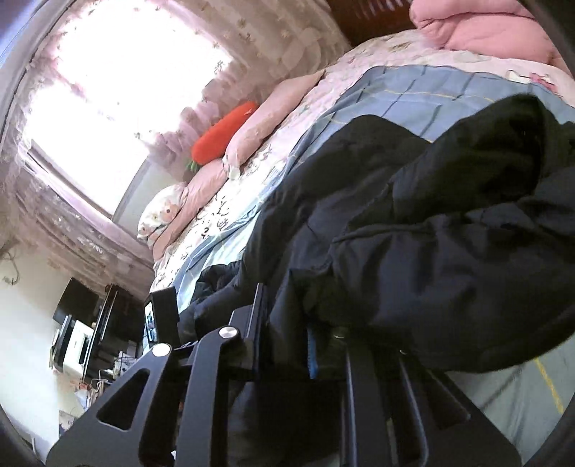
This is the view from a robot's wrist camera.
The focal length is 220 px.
Give the 3D distance separating the point at (104, 231) and the orange carrot cushion at (222, 132). Answer in millimeters. Number only. Answer: 1104
Please give distance of the point at (112, 319) from the point at (408, 100). Answer in millimeters. Number only. Answer: 2115
I need the depth offset of the orange carrot cushion at (222, 132) relative to the point at (316, 186), please. Answer in millimeters. Number only. Answer: 866
Range to the point at (333, 86) in millimeters? Number only. Answer: 730
Can you tell how far the point at (104, 231) is from the camera in millimeters? Number only. Answer: 1207
Depth reading at the point at (112, 319) in millimeters? Number only. Answer: 1272
Which is closer to where the photo was taken from, the point at (408, 100) or the point at (362, 65)? Answer: point at (408, 100)
